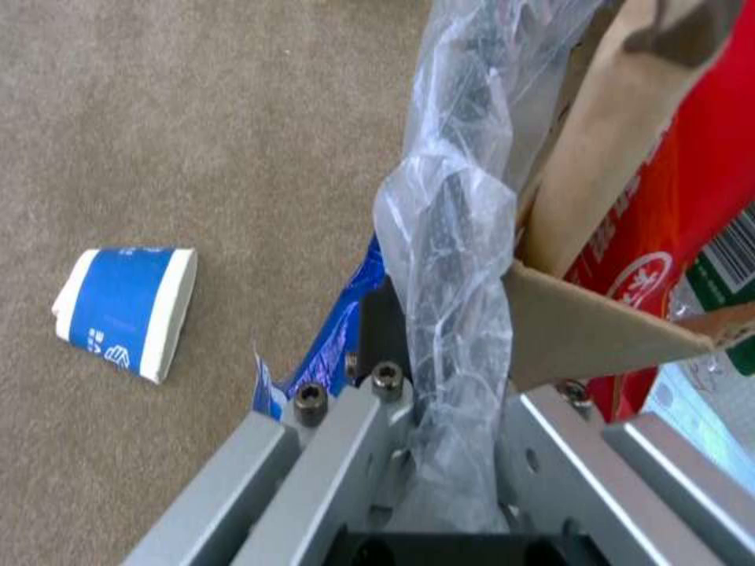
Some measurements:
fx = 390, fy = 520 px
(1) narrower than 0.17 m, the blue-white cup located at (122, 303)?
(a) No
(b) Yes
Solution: b
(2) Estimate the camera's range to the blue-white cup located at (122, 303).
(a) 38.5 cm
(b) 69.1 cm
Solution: a
